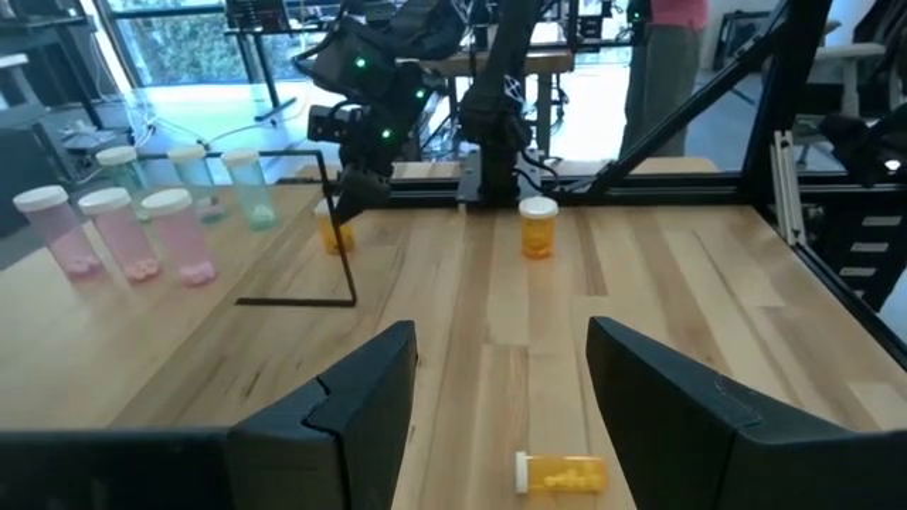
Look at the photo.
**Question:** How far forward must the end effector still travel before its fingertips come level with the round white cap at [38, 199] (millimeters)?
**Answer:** About 196 millimeters.

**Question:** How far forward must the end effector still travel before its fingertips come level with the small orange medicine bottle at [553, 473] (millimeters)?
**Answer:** About 154 millimeters.

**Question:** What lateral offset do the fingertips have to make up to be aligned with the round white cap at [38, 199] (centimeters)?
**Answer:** About 28.6 centimeters left, I think.

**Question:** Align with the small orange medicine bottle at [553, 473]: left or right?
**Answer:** Easy: right.

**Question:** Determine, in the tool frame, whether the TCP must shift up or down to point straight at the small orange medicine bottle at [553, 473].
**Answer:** Move down.

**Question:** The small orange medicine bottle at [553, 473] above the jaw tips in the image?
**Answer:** No.

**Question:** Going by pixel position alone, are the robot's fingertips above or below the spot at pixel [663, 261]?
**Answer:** The robot's fingertips appear below the spot at pixel [663, 261] in the photo.

